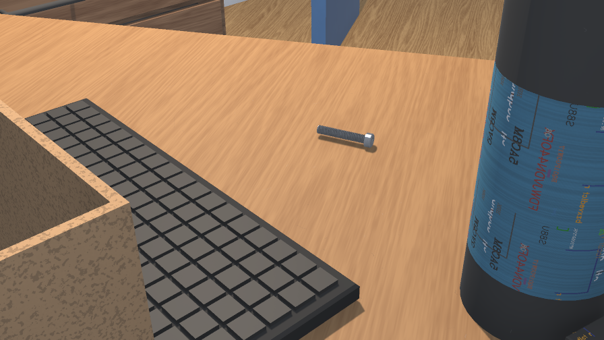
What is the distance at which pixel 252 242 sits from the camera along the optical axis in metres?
0.439

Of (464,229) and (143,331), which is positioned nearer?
(143,331)

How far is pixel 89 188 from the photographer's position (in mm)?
221

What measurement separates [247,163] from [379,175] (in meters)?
0.110

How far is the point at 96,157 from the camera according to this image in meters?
0.533

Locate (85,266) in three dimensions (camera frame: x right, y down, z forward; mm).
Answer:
(-68, 30, 209)

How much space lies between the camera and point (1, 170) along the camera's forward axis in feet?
0.984

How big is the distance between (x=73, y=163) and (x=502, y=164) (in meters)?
0.213

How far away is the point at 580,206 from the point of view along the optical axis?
12.80 inches

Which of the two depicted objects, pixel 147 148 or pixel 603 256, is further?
pixel 147 148

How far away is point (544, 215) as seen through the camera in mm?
334

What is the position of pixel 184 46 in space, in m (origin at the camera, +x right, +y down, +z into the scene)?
(-0.137, -0.144, 0.777)

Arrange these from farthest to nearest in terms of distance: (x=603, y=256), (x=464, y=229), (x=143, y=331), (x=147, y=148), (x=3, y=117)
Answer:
(x=147, y=148), (x=464, y=229), (x=603, y=256), (x=3, y=117), (x=143, y=331)

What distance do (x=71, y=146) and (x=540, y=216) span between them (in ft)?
1.246

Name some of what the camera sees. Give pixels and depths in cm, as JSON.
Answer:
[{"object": "bolt", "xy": [347, 135], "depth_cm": 57.8}]

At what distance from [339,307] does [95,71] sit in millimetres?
444

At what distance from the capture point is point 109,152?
53.9 cm

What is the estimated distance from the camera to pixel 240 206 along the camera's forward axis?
1.573 feet
